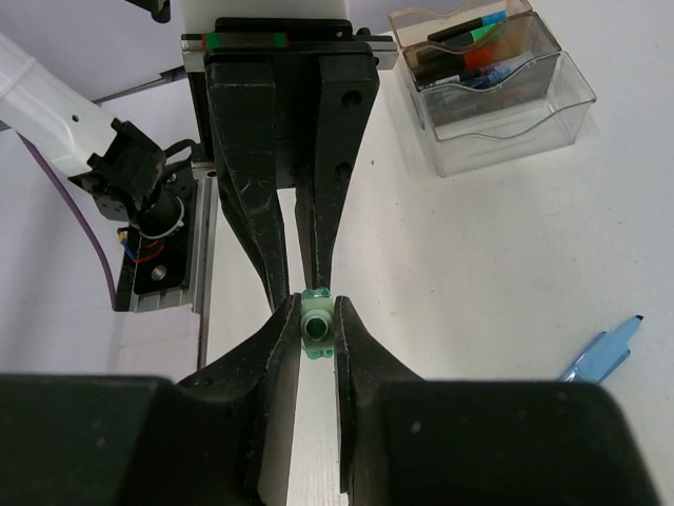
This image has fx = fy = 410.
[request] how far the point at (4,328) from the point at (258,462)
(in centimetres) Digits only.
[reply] 63.7
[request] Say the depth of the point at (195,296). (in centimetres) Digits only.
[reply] 47.8
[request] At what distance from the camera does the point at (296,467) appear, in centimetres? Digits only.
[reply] 36.8
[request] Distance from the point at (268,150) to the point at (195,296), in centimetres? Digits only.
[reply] 35.9
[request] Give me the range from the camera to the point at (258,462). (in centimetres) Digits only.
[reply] 6.2
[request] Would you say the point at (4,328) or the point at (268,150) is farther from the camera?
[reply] point at (4,328)
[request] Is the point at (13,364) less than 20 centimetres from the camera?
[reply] no
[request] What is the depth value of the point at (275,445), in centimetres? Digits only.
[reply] 7.6
